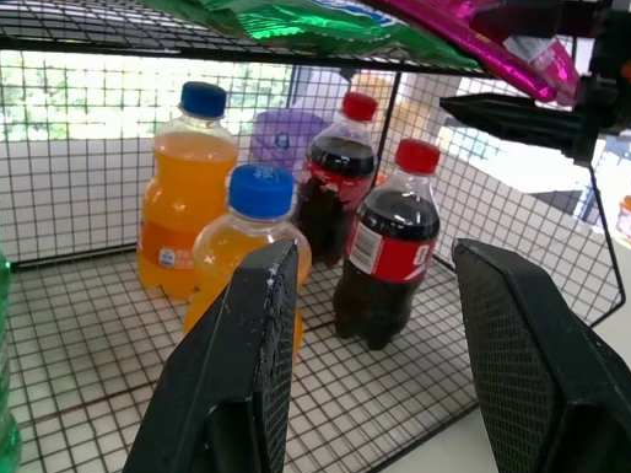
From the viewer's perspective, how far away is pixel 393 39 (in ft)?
0.681

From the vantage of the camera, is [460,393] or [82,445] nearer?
[82,445]

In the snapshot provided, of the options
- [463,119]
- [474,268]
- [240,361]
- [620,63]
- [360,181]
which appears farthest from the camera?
[360,181]

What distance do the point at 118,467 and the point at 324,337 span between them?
0.161m

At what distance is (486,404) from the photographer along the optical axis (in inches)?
3.35

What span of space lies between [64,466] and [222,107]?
220 millimetres

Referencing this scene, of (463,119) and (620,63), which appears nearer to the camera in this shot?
(620,63)

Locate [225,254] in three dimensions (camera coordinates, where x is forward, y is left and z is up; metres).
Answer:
(0.232, 0.043, -0.009)

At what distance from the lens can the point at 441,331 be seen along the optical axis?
0.395 meters

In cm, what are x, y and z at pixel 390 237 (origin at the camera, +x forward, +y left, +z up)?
(31.6, -4.9, -0.1)

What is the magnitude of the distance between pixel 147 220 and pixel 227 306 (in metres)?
0.286

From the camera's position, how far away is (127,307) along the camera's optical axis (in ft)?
1.148

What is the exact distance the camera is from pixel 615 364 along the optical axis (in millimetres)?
63

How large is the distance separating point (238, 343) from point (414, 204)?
0.264 metres

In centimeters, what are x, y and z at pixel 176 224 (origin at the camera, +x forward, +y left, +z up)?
(32.9, 9.3, 0.8)

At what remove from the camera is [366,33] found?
0.196 m

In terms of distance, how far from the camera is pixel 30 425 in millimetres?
265

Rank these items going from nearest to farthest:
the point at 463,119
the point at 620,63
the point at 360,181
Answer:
1. the point at 620,63
2. the point at 463,119
3. the point at 360,181

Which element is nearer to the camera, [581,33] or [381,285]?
[581,33]

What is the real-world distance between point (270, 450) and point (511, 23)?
10.07 inches

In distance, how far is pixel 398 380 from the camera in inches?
13.45

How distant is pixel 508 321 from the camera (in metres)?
0.074

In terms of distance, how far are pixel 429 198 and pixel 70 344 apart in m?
0.250
